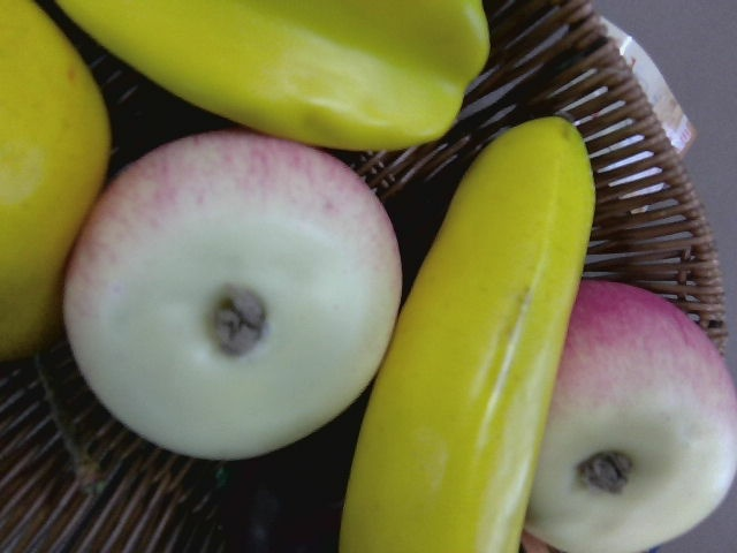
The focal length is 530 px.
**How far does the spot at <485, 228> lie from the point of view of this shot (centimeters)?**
13.1

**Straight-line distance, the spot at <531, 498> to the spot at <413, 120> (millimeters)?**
105

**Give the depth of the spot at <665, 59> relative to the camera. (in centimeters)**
20.3

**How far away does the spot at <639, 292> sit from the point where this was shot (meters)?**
0.161

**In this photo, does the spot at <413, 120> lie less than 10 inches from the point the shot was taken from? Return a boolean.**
True

